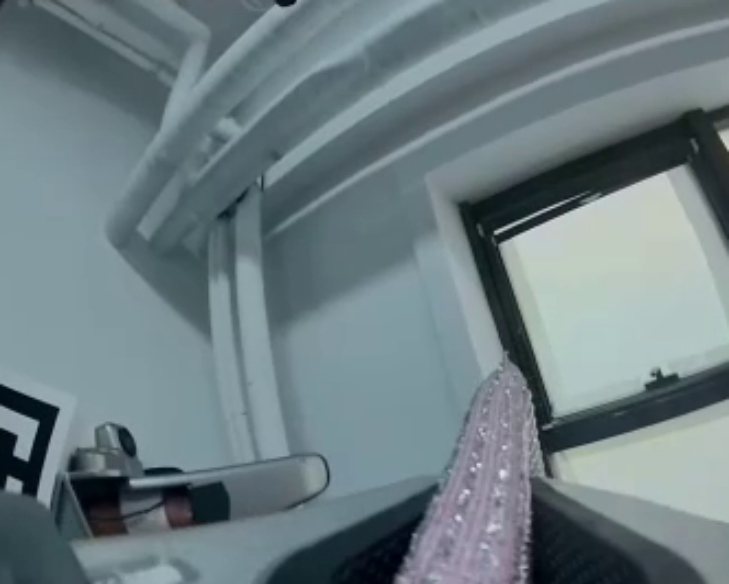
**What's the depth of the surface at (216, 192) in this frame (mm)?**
1193 mm from the camera.

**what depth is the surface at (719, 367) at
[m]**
Depth: 0.588 m.

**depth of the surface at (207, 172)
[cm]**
Looks like 117.1 cm.

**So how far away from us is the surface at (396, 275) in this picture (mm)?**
That's 1033 mm.

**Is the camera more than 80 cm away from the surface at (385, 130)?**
Yep.

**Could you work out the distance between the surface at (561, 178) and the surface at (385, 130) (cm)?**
Approximately 64.9 cm.

